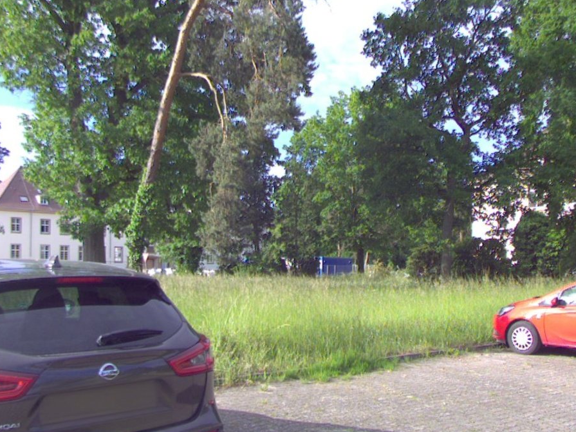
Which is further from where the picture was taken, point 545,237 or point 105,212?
point 545,237

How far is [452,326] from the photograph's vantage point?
12.3 metres

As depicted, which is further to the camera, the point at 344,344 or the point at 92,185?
the point at 92,185

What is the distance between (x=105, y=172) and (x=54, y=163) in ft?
8.23

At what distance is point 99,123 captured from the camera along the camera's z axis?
27.7m

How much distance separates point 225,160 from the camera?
2546cm

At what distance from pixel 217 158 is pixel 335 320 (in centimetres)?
1597

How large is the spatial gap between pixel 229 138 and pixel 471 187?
52.5ft

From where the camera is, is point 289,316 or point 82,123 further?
point 82,123

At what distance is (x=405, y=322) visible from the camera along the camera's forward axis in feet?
40.2

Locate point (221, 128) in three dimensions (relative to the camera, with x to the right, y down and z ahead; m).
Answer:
(-2.77, -3.44, 26.60)

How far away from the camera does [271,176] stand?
201 feet

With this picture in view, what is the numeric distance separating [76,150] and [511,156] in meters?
21.6

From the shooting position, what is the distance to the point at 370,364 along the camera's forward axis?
9.60 m

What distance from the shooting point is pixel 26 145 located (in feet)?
106

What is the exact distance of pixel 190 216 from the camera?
2995 cm

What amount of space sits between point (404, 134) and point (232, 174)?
34.3 feet

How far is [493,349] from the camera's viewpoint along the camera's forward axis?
1176cm

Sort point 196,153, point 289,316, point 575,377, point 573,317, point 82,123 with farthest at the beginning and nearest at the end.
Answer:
point 82,123
point 196,153
point 573,317
point 289,316
point 575,377

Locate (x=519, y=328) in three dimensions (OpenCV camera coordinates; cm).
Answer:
(423, 198, 1169)

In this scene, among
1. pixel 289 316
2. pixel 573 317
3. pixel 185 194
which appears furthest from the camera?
pixel 185 194

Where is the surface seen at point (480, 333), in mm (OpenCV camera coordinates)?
(3686, 2173, 12229)

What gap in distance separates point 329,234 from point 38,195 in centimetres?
3219
